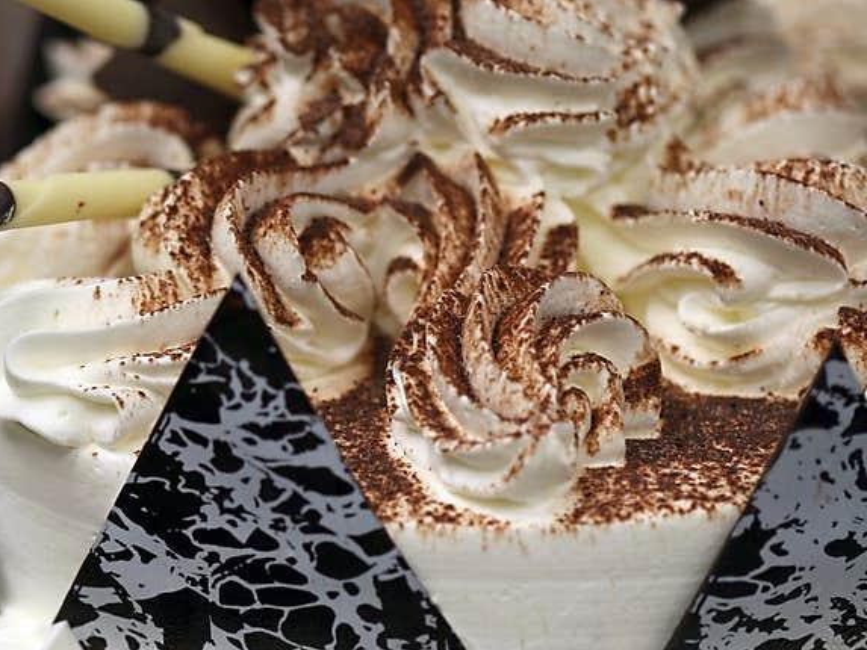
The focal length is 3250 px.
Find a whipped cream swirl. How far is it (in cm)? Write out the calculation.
Position in the image: (466, 49)
Edges: (259, 32), (693, 65)
Size in the image = sqrt((693 - 259)^2 + (65 - 32)^2) = 435 px
Physical size ≈ 7.0 cm
Depth = focal length * physical size / size in the image = 3250 * 7.0 / 435 = 52.3 cm
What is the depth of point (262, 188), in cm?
50.6
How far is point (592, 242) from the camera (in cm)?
51.8
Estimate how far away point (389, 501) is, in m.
0.479
